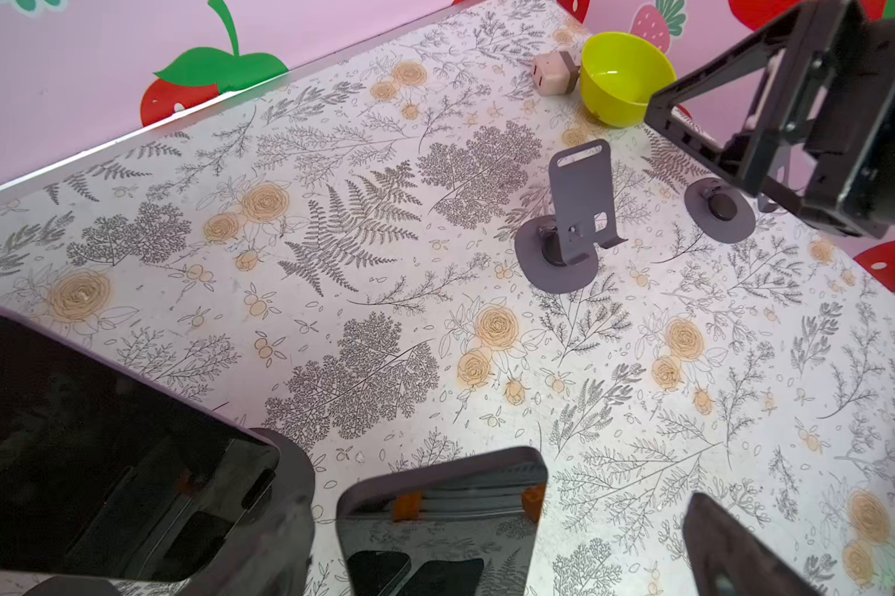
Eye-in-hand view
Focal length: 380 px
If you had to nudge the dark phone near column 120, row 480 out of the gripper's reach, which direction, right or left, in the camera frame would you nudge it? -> Left
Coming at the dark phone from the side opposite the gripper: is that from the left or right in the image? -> Left
